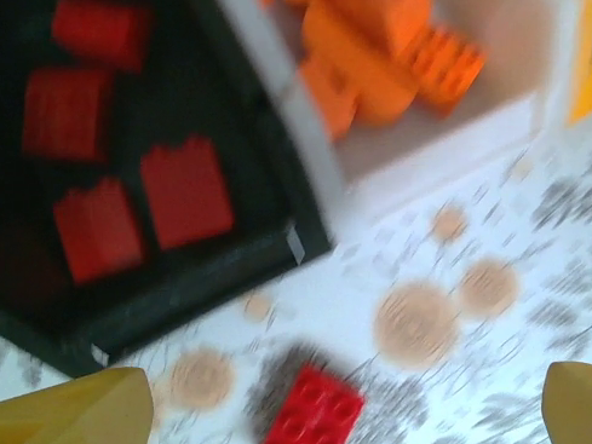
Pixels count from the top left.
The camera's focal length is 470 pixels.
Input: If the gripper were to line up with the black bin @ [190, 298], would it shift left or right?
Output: left
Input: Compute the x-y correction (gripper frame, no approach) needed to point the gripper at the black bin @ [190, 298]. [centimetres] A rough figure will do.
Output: left 6, down 4
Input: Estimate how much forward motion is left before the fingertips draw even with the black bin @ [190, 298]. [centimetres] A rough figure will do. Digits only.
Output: 9
